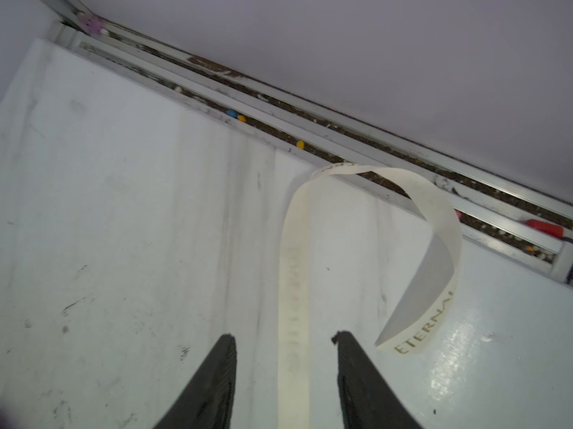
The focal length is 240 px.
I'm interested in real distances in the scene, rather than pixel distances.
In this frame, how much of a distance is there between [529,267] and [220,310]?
0.783 feet

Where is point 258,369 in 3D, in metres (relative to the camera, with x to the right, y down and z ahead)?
(-0.023, 0.121, 0.204)

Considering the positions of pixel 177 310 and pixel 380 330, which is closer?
pixel 380 330

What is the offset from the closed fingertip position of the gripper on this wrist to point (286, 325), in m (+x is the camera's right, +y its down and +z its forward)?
(0.002, 0.039, 0.108)

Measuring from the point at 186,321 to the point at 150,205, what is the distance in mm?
115

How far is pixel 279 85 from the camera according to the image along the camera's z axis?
10.81 inches

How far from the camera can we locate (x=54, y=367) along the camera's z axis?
0.25 m

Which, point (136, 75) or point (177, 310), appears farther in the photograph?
point (136, 75)

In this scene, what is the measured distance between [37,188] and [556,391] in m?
0.52

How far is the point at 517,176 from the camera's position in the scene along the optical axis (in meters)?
0.21

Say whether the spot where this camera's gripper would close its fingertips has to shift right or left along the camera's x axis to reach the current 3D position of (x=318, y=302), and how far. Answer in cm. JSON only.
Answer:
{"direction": "right", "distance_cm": 2.8}

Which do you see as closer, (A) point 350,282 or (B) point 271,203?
(A) point 350,282

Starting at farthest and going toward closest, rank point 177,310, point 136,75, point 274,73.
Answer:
point 136,75
point 274,73
point 177,310

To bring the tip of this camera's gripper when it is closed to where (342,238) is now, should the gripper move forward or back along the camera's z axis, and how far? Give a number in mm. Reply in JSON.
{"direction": "forward", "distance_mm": 106}

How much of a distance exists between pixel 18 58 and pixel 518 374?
0.64m

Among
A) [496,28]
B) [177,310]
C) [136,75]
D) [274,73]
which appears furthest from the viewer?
[136,75]

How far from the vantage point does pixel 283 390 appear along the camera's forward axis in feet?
0.65

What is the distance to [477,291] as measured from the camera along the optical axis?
0.18 m

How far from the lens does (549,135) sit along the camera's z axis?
0.518ft

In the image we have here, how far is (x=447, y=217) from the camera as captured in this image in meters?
0.19

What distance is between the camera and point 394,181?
0.697 feet

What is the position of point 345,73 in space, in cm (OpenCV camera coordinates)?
(4.9, -11.1, 20.0)

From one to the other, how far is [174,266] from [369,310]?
0.18m

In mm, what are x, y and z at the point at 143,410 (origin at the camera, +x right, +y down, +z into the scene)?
(-132, 169, 224)

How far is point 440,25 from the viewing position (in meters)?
0.13

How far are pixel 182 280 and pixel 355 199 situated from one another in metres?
0.17

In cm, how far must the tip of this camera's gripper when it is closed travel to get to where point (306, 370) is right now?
12.3
